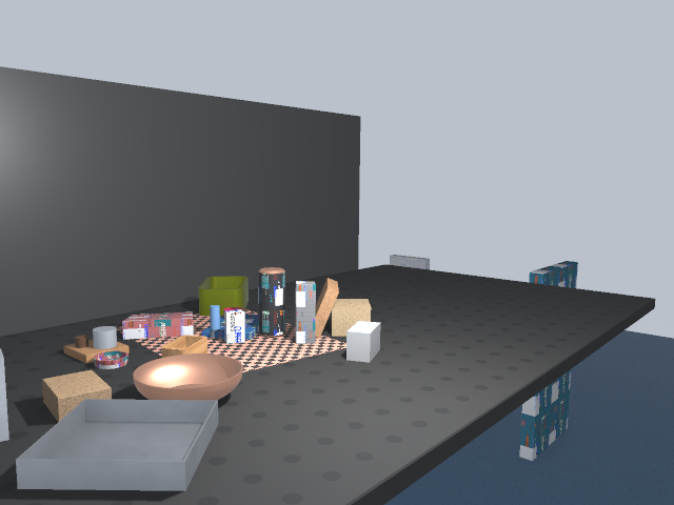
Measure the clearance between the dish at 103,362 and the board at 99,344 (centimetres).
0.7
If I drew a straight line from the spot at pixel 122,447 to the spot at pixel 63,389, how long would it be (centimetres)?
15.5
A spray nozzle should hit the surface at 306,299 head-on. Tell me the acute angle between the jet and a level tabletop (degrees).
0
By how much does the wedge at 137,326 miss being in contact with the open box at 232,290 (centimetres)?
1.5
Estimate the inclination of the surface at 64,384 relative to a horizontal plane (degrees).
0
